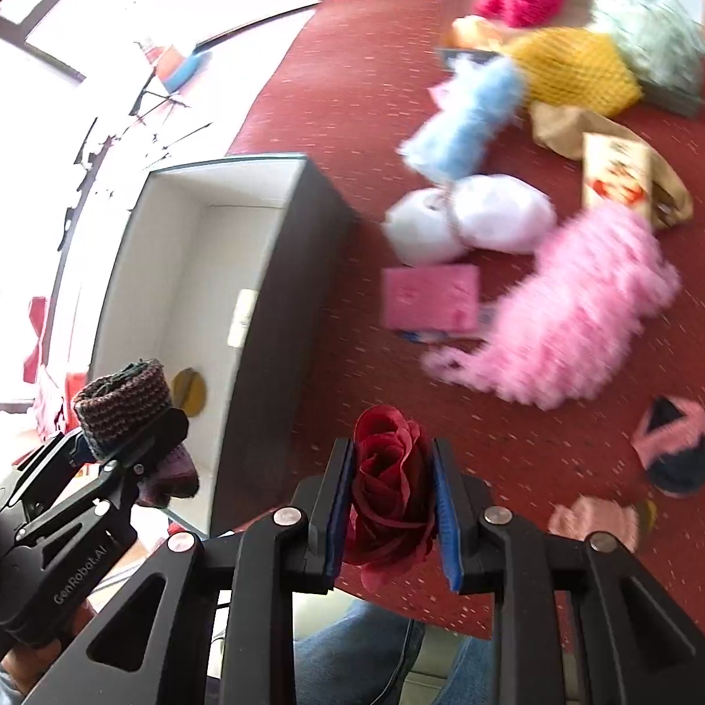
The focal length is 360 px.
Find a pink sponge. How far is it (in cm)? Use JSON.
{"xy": [435, 298], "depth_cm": 24.4}
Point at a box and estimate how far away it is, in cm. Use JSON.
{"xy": [227, 256], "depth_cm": 32.4}
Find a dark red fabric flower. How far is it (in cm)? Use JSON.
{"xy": [391, 525], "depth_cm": 9.7}
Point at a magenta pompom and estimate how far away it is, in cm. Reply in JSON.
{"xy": [564, 329], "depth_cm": 17.9}
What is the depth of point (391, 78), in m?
0.29
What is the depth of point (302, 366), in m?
0.28
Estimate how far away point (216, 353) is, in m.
0.32
